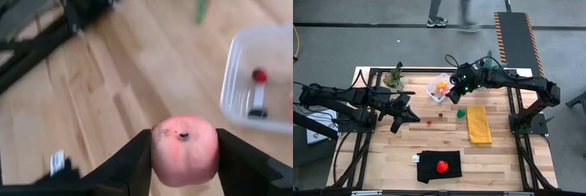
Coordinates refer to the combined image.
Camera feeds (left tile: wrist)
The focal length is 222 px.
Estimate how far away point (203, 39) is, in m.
0.396
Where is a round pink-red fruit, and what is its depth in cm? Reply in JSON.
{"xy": [185, 147], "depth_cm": 8.9}
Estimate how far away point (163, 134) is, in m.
0.093
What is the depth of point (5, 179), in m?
0.479
